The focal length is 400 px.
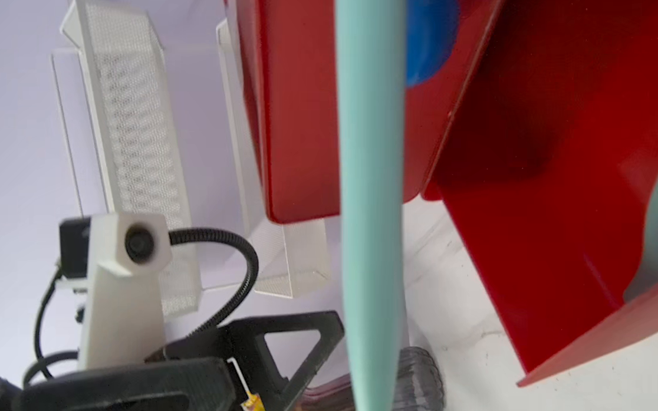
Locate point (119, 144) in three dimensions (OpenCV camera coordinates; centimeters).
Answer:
(-23.5, -6.2, 49.1)

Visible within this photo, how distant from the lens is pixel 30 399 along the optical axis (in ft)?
0.513

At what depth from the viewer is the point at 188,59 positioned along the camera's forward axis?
23.83 inches

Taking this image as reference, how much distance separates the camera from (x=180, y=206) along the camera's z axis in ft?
1.807

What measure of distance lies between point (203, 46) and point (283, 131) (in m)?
0.518

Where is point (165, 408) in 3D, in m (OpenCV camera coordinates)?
(-0.068, 0.080, 0.167)

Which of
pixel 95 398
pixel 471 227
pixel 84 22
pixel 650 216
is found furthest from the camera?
pixel 84 22

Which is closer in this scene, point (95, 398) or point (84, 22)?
point (95, 398)

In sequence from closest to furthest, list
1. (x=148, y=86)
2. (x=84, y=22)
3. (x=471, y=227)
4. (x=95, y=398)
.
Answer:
1. (x=95, y=398)
2. (x=471, y=227)
3. (x=84, y=22)
4. (x=148, y=86)

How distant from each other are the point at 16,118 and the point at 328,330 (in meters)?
0.544

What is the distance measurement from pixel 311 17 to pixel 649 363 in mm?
274

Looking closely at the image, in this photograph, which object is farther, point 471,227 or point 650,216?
point 471,227

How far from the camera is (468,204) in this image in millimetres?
192

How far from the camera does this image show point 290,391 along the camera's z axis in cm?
24.2

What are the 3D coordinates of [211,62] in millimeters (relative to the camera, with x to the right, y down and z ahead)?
(-163, -185, 611)

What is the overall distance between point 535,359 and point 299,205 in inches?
4.58

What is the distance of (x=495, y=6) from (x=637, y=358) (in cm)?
24.0

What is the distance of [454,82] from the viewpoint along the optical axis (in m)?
0.142

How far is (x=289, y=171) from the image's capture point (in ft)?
0.537

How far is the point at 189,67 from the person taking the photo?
23.82 inches

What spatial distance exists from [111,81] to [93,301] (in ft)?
1.118

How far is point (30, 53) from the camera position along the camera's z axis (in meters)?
0.570
